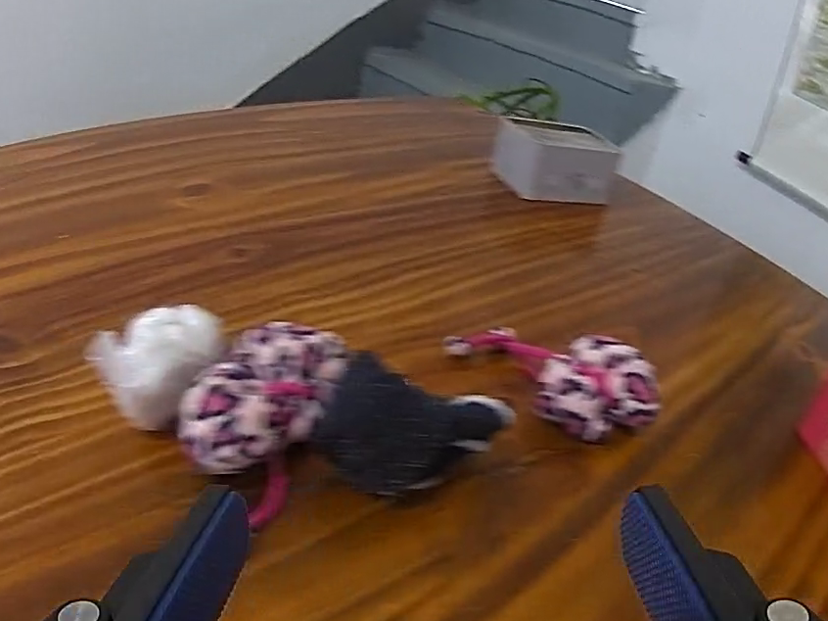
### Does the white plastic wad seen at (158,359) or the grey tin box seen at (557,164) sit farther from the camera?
Of the pair the white plastic wad seen at (158,359) and the grey tin box seen at (557,164), the one farther out is the grey tin box.

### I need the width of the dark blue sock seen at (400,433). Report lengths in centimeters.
A gripper closing on the dark blue sock seen at (400,433) needs an opening of about 5 cm.

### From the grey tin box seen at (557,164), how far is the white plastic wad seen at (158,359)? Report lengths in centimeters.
The grey tin box seen at (557,164) and the white plastic wad seen at (158,359) sit about 42 cm from each other.

